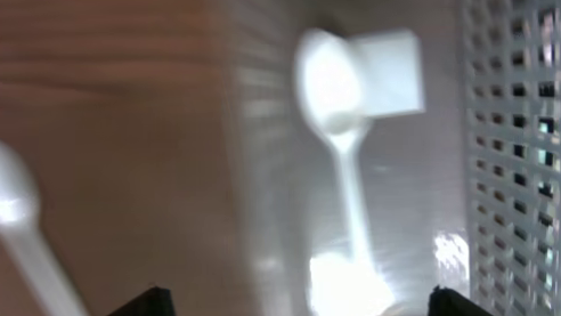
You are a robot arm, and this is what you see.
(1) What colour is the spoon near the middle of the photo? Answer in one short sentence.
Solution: The spoon is white.
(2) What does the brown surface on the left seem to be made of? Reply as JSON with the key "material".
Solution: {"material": "wood"}
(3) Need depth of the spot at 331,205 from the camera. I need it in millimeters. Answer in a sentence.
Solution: The camera is separated from the spot at 331,205 by 243 mm.
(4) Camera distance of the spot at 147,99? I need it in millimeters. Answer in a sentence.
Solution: The spot at 147,99 is at a depth of 246 mm.
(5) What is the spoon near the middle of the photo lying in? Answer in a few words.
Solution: A grey container with perforated sides
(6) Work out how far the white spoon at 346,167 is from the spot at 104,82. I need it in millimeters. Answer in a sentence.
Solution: The spot at 104,82 lies at a distance from the white spoon at 346,167 of about 166 mm.
